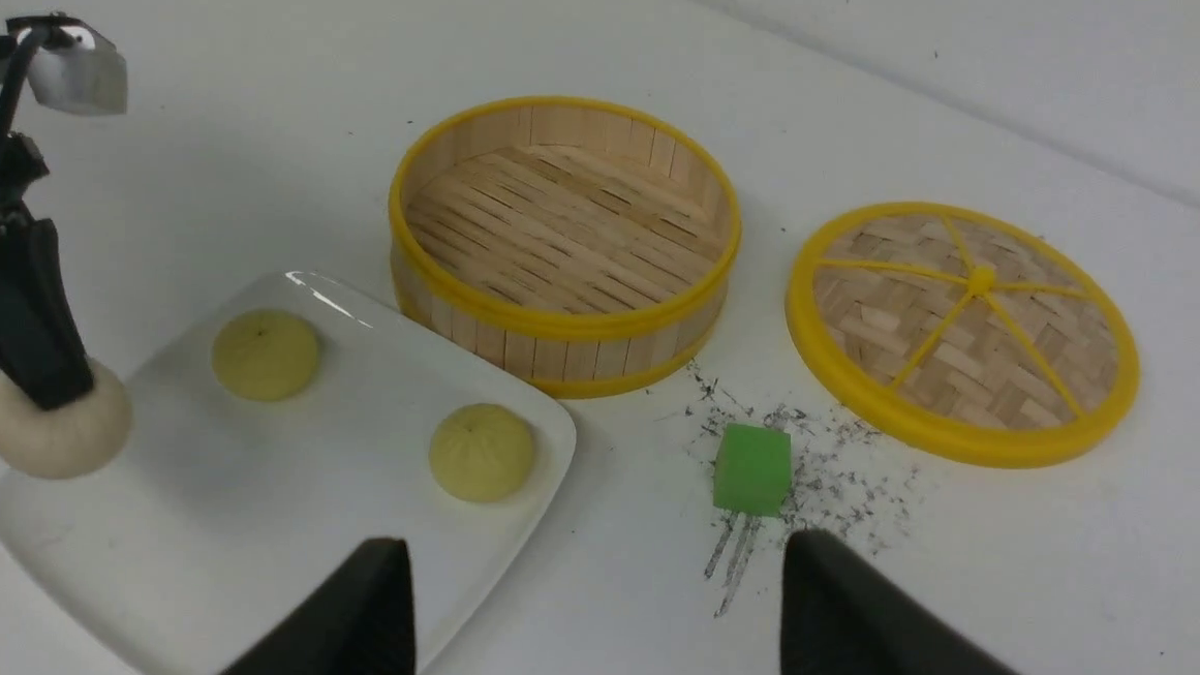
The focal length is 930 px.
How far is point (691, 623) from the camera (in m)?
0.47
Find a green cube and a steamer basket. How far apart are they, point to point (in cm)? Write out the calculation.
Green cube: pixel (751, 468), depth ≈ 49.8 cm
Steamer basket: pixel (559, 335), depth ≈ 52.3 cm
Difference in the image plane ≈ 12.5 cm
Depth difference = 52.3 - 49.8 = 2.5 cm
Total distance = sqrt(difference in the image plane^2 + depth difference^2) = sqrt(12.5^2 + 2.5^2) = 12.7 cm
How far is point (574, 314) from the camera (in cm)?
57.4
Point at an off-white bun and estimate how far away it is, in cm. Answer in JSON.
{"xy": [58, 432], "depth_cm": 40.0}
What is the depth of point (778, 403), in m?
0.57
